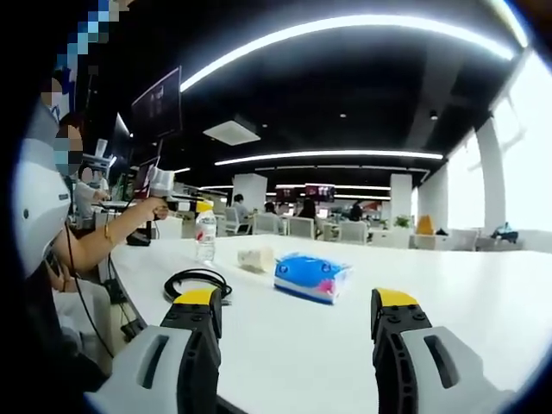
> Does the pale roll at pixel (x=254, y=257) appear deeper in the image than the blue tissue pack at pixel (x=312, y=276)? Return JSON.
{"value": true}
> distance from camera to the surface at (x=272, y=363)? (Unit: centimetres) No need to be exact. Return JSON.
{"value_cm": 14}
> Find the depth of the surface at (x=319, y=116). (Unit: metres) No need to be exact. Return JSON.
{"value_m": 3.40}
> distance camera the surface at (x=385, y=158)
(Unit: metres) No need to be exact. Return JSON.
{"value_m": 4.77}
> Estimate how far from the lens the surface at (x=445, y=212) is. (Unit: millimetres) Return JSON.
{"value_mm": 3521}
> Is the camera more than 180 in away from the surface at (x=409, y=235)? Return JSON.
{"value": false}
